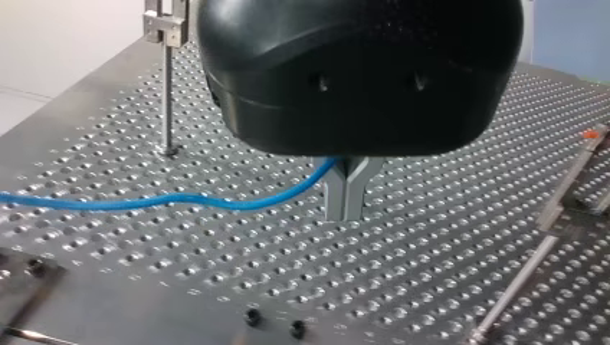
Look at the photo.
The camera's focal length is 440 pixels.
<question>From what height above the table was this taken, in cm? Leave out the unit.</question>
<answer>24.8</answer>
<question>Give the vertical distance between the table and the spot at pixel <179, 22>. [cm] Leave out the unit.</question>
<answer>12.4</answer>
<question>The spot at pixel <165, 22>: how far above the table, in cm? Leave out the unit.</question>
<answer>12.2</answer>
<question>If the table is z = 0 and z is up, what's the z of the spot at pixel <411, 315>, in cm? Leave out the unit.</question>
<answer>0.0</answer>
